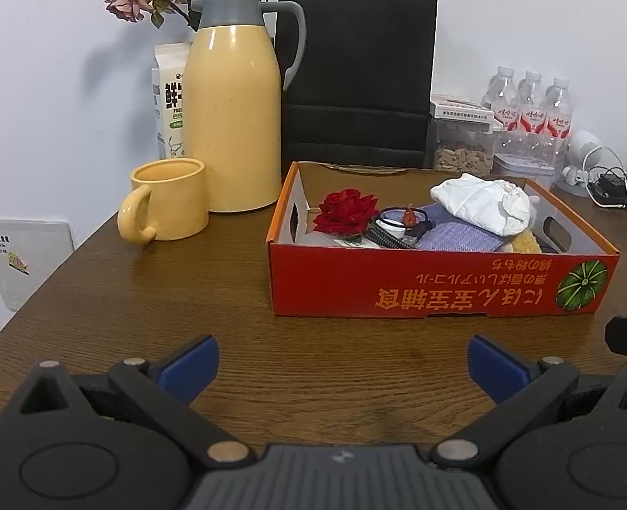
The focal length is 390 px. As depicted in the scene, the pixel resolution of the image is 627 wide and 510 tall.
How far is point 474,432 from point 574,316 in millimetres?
349

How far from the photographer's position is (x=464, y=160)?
1.967 feet

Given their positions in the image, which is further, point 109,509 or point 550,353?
point 550,353

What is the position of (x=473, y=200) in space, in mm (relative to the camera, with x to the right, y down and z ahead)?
(152, -52, 351)

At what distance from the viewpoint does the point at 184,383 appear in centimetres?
11.5

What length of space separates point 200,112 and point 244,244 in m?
0.18

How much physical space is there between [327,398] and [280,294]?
0.10 metres

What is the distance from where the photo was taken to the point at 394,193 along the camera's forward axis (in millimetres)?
508

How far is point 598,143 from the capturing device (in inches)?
24.10

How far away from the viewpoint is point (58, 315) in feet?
1.05

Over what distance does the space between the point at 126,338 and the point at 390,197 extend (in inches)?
14.42

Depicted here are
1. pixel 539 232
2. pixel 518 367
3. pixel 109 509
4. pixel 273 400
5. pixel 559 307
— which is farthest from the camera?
pixel 539 232

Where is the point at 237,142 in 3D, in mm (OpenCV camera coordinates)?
(-99, -143, 483)

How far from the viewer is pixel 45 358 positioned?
27.1 centimetres

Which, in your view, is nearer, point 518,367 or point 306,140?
point 518,367

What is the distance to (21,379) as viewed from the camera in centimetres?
24.6

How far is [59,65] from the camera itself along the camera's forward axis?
0.67 meters

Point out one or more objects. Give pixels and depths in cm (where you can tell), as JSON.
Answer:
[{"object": "black paper bag", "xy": [356, 74], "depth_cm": 57.0}, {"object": "yellow mug", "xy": [166, 201], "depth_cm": 43.0}, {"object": "orange cardboard box", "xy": [426, 288], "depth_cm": 31.1}, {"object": "white cloth", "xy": [483, 203], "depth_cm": 34.3}, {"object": "coiled cable", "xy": [387, 235]}, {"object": "yellow thermos jug", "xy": [234, 101], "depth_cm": 45.8}]
